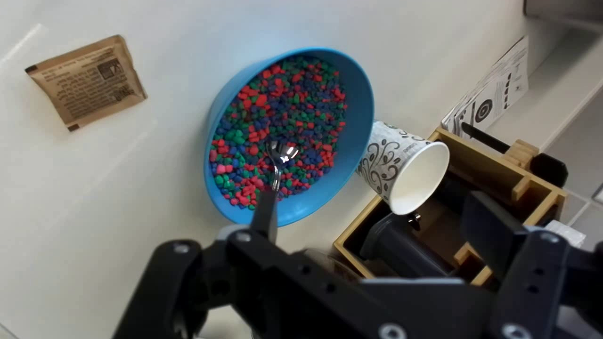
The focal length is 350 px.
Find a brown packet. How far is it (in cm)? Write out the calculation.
Location: (91, 82)
Edges: (72, 50), (99, 118)
Span in the image = sqrt((99 - 72)**2 + (118 - 50)**2) = 73 px
Real span ~ 5.0 cm
Depth = focal length * real span / span in the image = 350 * 5.0 / 73 = 24.0 cm
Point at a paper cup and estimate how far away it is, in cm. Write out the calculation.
Location: (383, 157)
Edges: (389, 205), (414, 135)
Span in the image = sqrt((414 - 389)**2 + (205 - 135)**2) = 74 px
Real span ~ 7.8 cm
Depth = focal length * real span / span in the image = 350 * 7.8 / 74 = 36.9 cm
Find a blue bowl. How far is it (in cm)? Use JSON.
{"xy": [351, 90], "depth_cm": 33.1}
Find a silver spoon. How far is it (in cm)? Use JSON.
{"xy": [283, 151], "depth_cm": 33.4}
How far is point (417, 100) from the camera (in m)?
0.487
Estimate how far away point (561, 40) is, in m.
0.660
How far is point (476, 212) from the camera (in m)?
0.149
